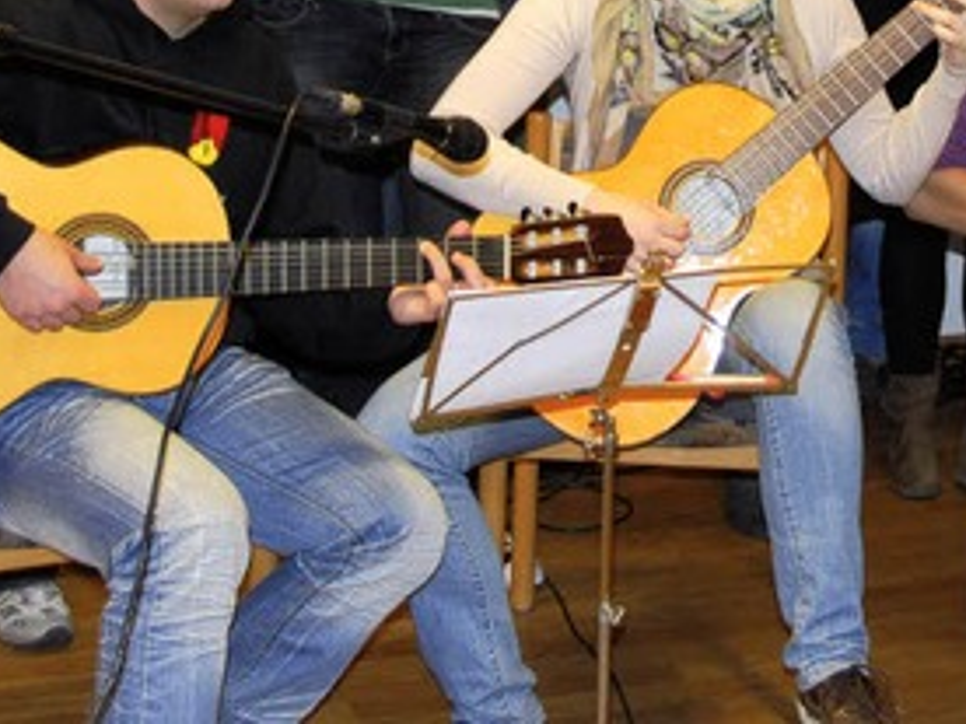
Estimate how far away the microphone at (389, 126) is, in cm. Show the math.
Edge pixels: (292, 110), (488, 150)
True span across the line of sight ~ 20.5 cm
Apparent span = sqrt((488 - 292)**2 + (150 - 110)**2) = 200 px
Focal length ~ 2510 px
Depth = focal length * true span / apparent span = 2510 * 20.5 / 200 = 257.3 cm
